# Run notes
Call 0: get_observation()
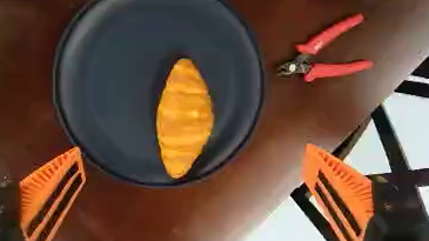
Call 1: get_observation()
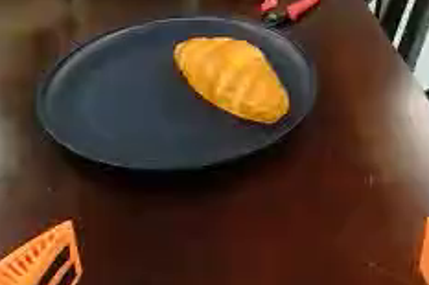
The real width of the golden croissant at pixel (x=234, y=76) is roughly 0.063 m.
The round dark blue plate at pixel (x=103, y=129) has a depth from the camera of 0.383 m.
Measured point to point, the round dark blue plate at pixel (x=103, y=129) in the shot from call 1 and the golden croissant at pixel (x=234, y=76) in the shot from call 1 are 0.123 m apart.
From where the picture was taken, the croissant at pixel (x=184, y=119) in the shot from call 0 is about 0.322 m away.
